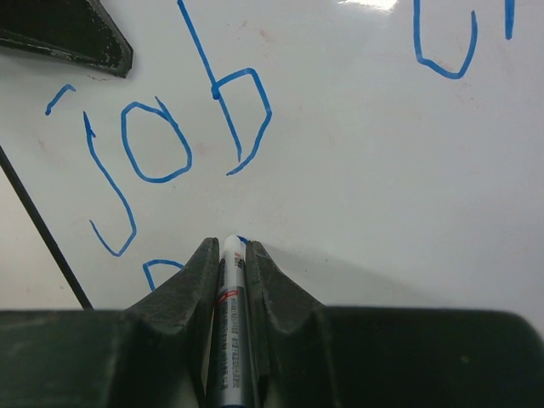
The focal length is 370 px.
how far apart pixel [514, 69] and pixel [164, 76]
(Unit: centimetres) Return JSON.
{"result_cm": 14.7}
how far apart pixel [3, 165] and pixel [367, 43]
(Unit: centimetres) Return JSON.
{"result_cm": 18.7}
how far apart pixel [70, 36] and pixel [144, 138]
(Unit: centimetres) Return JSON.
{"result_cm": 5.3}
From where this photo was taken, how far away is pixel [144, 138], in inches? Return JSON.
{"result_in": 6.8}
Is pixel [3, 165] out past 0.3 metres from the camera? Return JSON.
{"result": false}
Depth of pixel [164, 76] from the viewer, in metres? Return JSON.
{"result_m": 0.164}
